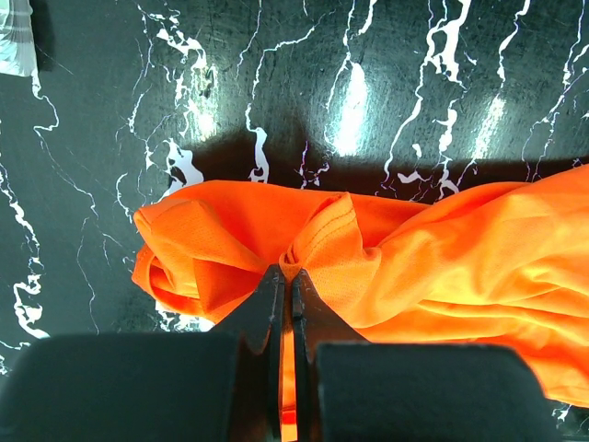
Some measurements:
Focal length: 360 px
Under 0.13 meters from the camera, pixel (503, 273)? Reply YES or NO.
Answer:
NO
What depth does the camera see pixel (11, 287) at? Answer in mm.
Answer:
The camera is 297 millimeters from pixel (11, 287).
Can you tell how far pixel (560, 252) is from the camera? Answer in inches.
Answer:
Estimated at 10.3 inches.
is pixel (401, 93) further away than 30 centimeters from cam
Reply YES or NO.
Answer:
NO
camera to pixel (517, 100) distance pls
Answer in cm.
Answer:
Pixel (517, 100) sits about 23.5 centimeters away.
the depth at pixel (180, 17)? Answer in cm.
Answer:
Roughly 20.6 centimeters from the viewpoint.
